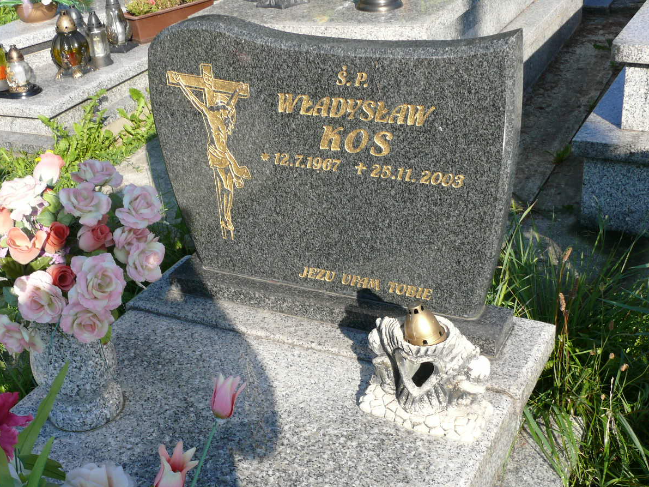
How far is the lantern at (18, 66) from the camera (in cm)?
397.1
